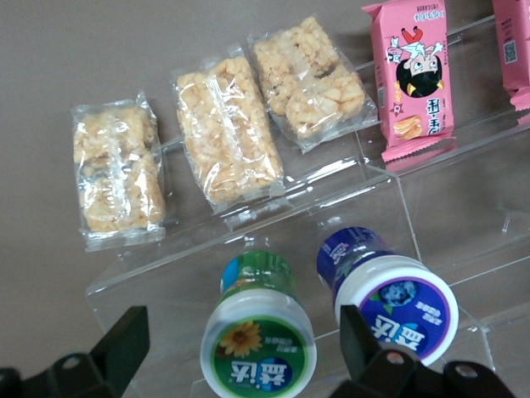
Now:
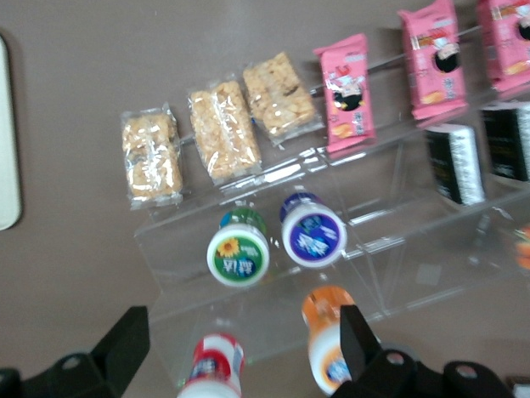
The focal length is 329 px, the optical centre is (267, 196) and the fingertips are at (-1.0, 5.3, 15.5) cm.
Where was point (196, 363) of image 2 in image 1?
out of view
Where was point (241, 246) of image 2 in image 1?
[266, 337]
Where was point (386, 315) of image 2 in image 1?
out of view
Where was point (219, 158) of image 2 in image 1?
[221, 173]
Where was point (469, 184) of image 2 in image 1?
out of view
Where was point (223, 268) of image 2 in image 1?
[231, 376]
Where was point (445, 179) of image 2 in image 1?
out of view
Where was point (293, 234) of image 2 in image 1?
[364, 313]
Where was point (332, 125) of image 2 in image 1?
[394, 119]
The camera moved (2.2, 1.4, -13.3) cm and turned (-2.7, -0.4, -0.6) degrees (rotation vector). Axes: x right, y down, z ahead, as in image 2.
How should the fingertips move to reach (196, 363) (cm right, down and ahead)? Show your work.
In image 1: out of view, so can't triangulate
Depth ≈ 29.4 cm
Right of the camera ≈ -6.4 cm
Down from the camera ≈ 15.1 cm
Offset = (right, down, depth) − fingertips = (-6.4, 15.1, 29.4) − (-1.0, 5.3, 15.5) = (-5.4, 9.8, 13.9) cm
If I closed now, would that point be between the fingertips? no
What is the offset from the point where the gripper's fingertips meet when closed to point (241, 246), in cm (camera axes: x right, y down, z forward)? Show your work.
In image 1: (266, 337)
Lens distortion: small
Corrected for the turn = (266, 337) rotated by (2.7, 0.4, 0.6) degrees = (267, 319)
Parallax in y = 319 − 246 = 73 px
Pixels from centre = 319 − 196 = 123 px
Depth = (focal length × move down − pixels from centre × move ahead) / parallax = (329 × 1.4 − 123 × (-13.3)) / 73 = (460.6 − (-1635.9)) / 73 = 2096.5 / 73 = 28.7 cm
Right of the camera = (x − centre x) × depth / focal length = (241 − 267) × 28.7 / 329 = -2.3 cm
Down from the camera = (y − centre y) × depth / focal length = (246 − 196) × 28.7 / 329 = 4.4 cm
Offset = (right, down, depth) − fingertips = (-2.3, 4.4, 28.7) − (-1.0, 5.3, 15.5) = (-1.3, -0.9, 13.2) cm
If I closed now, would that point be between the fingertips? no
